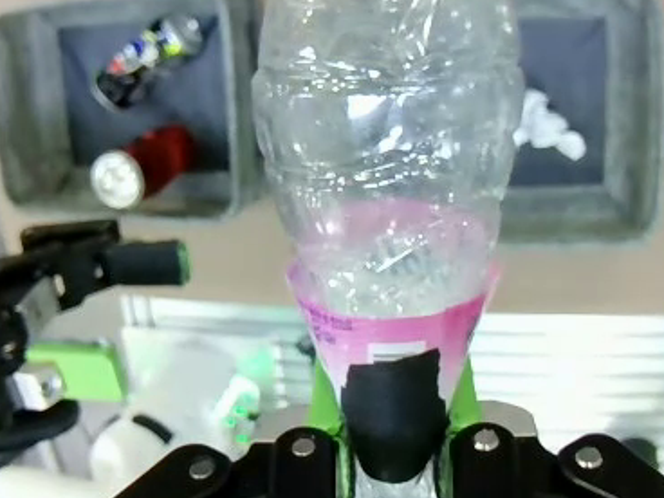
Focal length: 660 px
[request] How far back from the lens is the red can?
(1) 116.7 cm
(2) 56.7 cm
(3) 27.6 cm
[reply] (2) 56.7 cm
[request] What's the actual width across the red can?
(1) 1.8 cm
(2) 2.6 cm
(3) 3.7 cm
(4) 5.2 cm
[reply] (4) 5.2 cm
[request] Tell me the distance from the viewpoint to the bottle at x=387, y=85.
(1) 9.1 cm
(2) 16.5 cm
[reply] (1) 9.1 cm
